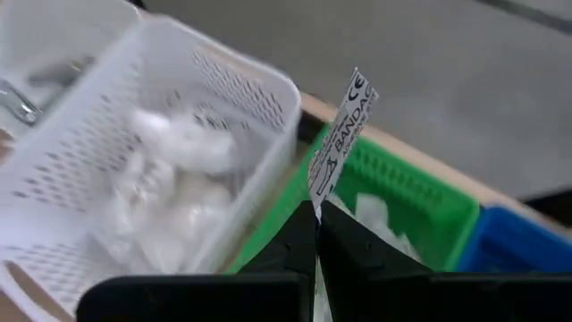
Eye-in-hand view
### How big is the depth gap between the point at [273, 50] and the point at [40, 275]? Measure in cm.
around 92.4 centimeters

### Hey, which is nearer the camera, the point at [194, 142] or the point at [392, 17]?
the point at [194, 142]

### What's the depth of the point at [315, 135] in this frame? Measure in cm.
around 25.0 centimeters

